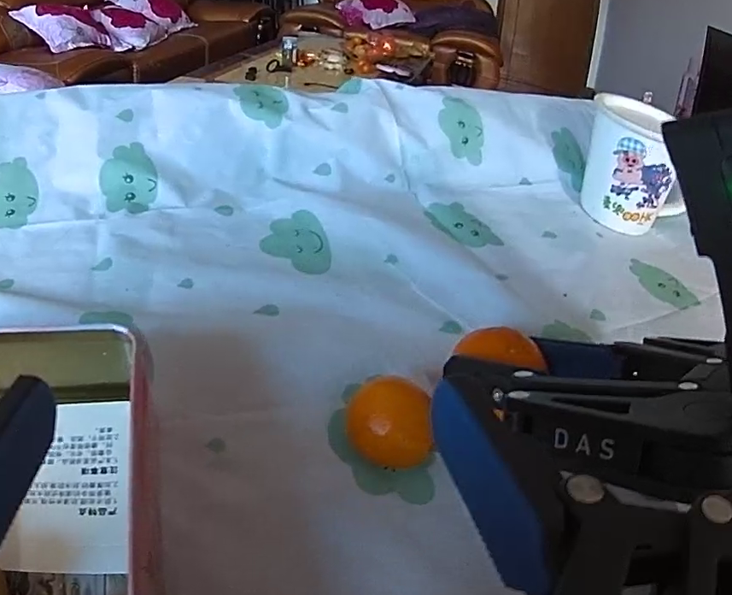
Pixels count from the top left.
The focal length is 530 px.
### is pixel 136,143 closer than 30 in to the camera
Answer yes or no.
yes

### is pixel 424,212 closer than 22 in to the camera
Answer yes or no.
yes

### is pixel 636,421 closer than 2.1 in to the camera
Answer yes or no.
no

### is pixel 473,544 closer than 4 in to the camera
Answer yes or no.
no

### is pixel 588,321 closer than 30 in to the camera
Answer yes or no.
yes

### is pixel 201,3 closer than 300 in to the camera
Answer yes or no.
yes

